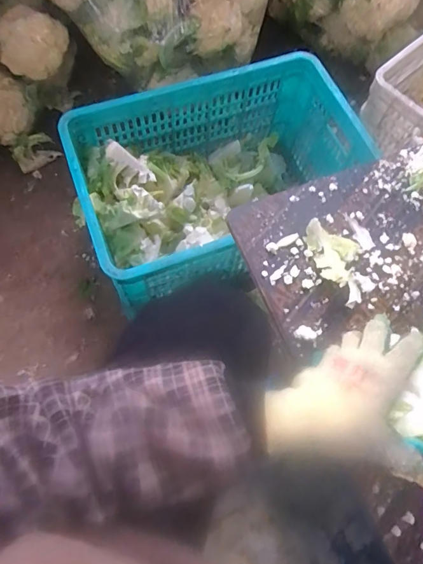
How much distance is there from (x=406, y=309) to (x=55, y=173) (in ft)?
3.030

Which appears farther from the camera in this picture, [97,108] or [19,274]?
[19,274]

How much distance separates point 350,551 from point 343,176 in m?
0.614

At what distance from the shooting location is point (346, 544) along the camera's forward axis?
730 mm

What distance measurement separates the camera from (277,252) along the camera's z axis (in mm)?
560

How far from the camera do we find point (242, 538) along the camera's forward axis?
0.717 meters

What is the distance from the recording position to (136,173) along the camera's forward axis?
783mm

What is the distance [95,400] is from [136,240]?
1.475 ft

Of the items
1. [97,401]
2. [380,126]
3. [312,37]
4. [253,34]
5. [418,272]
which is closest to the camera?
[97,401]

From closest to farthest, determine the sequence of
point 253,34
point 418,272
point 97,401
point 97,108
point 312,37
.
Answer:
1. point 97,401
2. point 418,272
3. point 97,108
4. point 253,34
5. point 312,37

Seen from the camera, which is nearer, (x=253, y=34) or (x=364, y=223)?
(x=364, y=223)

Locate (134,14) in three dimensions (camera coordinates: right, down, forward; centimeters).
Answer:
(-16.9, -58.7, 88.4)

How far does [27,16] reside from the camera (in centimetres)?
97.0

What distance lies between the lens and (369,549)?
730mm

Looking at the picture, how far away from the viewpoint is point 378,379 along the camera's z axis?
379 mm

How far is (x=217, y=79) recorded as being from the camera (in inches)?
31.33

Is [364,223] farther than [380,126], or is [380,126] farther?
[380,126]

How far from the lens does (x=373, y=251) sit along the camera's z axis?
0.564 meters

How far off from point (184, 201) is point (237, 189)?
136 millimetres

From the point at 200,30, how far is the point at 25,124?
0.516 m

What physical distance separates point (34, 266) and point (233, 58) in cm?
68.8

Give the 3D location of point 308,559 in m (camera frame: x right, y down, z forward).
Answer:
(0.159, 0.456, 0.724)

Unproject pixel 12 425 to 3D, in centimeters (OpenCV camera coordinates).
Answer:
(-14.7, 10.6, 31.3)
